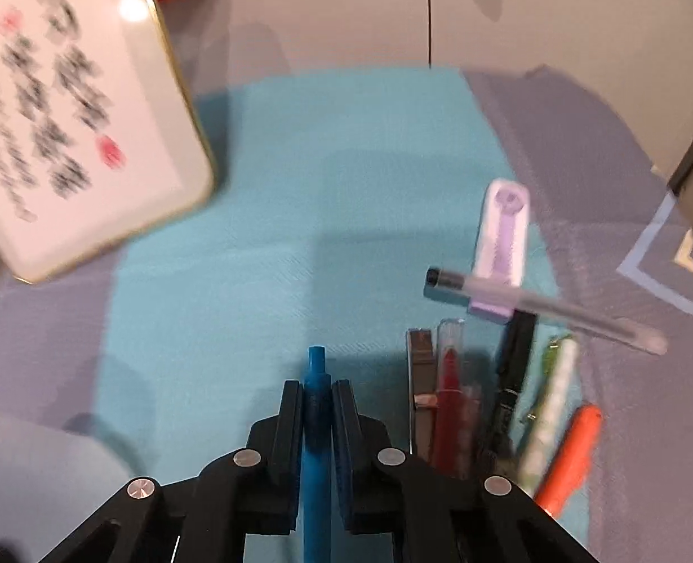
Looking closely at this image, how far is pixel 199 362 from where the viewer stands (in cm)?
15.5

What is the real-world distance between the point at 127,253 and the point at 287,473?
0.187 meters

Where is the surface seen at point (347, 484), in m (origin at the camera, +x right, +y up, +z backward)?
(0.001, -0.048, -0.073)

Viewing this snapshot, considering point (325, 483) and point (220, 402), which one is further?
point (220, 402)

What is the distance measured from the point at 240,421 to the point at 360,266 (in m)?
0.093

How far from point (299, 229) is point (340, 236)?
23mm

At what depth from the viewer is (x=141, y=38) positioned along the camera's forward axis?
133 millimetres

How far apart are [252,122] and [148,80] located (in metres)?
0.101

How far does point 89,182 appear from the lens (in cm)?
16.9

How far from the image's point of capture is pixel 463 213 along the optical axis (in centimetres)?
18.2

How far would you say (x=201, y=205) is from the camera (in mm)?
204

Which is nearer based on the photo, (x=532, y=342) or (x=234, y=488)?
(x=234, y=488)

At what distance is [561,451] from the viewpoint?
0.114 metres

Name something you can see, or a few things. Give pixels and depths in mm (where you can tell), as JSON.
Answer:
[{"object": "black pen", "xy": [510, 384], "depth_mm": 126}, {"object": "lilac case", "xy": [500, 248], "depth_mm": 152}, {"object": "orange highlighter", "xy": [571, 457], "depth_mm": 108}, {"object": "clear pen", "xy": [544, 311]}, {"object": "red pen", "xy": [452, 393], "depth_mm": 127}, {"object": "white patterned pen", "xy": [551, 406], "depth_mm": 116}]

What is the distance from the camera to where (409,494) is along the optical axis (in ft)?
0.209

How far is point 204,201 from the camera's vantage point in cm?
20.5

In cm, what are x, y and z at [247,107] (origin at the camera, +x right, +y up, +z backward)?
(-7.8, 14.5, -25.3)
